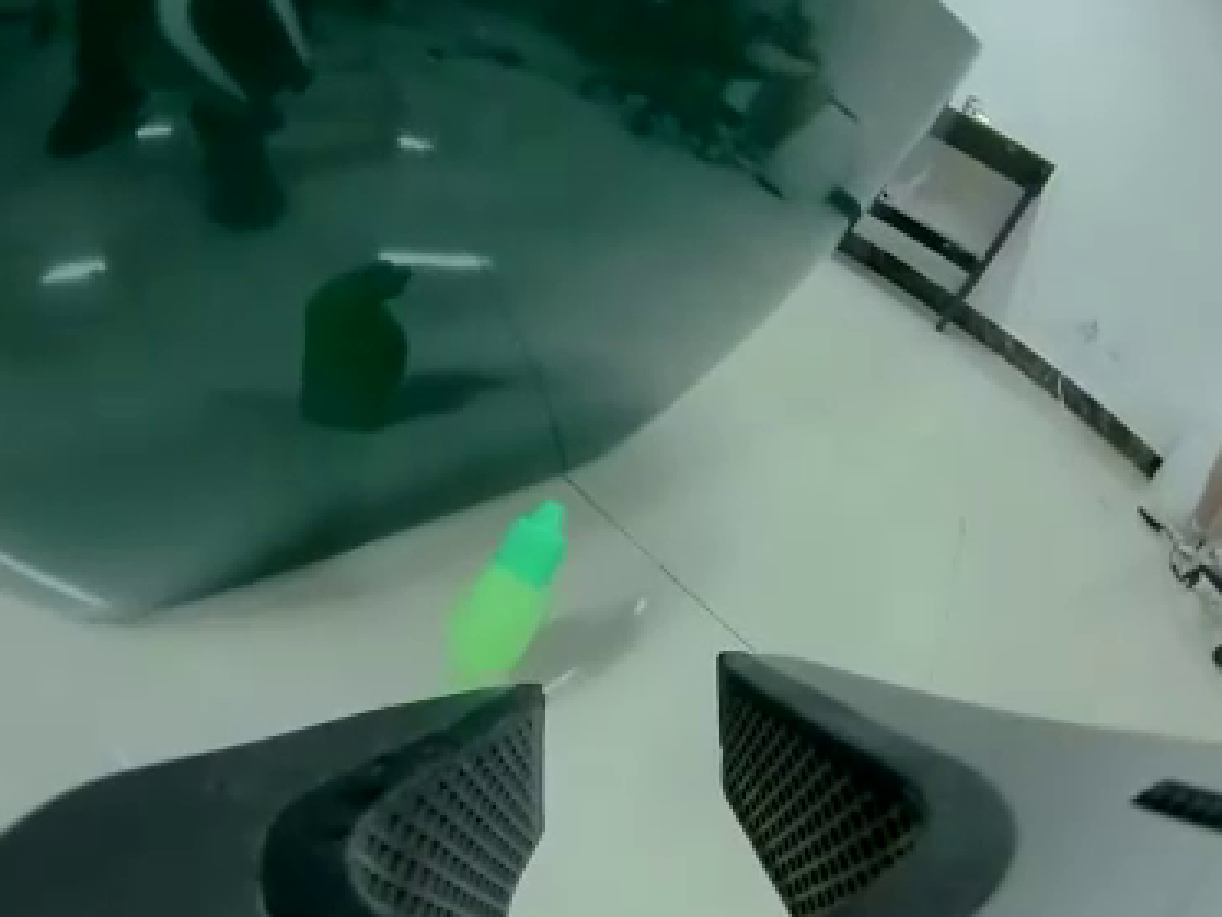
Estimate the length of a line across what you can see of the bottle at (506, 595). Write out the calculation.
True size ≈ 4.1 cm
Edge pixels: (477, 578), (545, 619)
Size in pixels = sqrt((545 - 477)^2 + (619 - 578)^2) = 79 px
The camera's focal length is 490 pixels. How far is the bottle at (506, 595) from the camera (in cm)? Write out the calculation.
Distance from the camera = focal length * true size / size in pixels = 490 * 4.1 / 79 = 25.4 cm
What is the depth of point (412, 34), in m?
0.130
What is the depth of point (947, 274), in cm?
215.4
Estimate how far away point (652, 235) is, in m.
0.296
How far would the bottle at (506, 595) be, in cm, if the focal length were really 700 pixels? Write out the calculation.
Distance from the camera = focal length * true size / size in pixels = 700 * 4.1 / 79 = 36.3 cm
